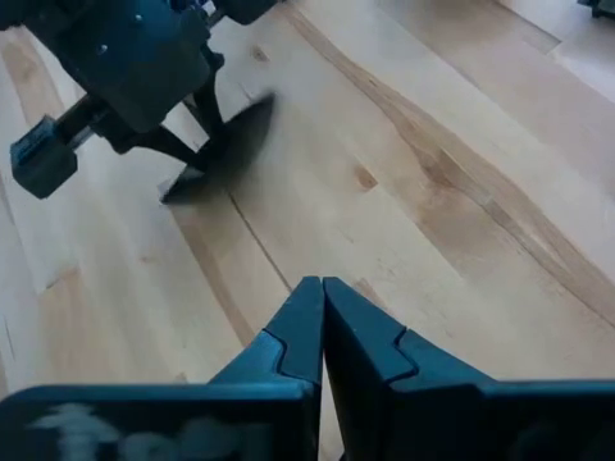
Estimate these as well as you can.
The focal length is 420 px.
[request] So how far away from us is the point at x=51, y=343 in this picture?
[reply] 30.5 cm
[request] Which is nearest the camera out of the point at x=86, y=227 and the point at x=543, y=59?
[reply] the point at x=543, y=59
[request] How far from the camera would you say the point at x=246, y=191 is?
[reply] 29.8 cm
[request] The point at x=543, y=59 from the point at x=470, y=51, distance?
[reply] 4.4 cm
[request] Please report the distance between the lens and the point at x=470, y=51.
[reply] 28.3 cm
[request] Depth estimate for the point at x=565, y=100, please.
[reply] 25.5 cm
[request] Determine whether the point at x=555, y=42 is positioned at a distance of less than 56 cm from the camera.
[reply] yep
